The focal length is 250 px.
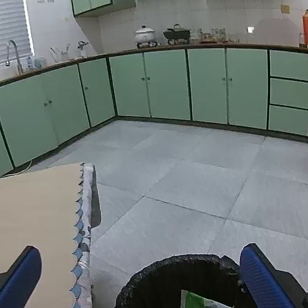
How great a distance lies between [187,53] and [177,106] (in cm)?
53.7

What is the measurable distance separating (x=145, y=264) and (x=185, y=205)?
0.441 m

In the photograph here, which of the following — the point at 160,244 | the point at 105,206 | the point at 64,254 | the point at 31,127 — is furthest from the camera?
the point at 31,127

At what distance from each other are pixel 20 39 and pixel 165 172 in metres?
2.077

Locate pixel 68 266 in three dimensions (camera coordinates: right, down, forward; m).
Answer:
(-0.133, 0.174, 0.343)

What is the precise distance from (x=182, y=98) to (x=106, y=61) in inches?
37.80

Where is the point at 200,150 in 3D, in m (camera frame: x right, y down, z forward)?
(0.357, -0.032, 1.887)

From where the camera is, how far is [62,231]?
0.422 m

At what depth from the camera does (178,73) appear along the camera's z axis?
2.227 m

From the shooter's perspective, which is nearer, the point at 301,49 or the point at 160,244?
the point at 160,244

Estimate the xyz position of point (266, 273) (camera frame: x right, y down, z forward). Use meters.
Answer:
(0.048, 0.048, 0.087)

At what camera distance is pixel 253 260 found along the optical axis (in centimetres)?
9.9

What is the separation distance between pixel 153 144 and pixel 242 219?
110.6 centimetres

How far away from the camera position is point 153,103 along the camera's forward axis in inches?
99.34

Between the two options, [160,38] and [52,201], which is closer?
[52,201]

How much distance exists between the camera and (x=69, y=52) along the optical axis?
271.1cm

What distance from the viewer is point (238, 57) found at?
186.6 centimetres

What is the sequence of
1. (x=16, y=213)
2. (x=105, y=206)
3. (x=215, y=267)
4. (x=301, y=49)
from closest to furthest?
(x=16, y=213), (x=215, y=267), (x=105, y=206), (x=301, y=49)

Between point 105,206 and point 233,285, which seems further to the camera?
point 105,206

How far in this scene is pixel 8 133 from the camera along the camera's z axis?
5.684ft

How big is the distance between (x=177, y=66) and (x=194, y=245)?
5.562 ft

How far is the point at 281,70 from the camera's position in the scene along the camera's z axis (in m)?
1.716

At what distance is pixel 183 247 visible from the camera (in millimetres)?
1009
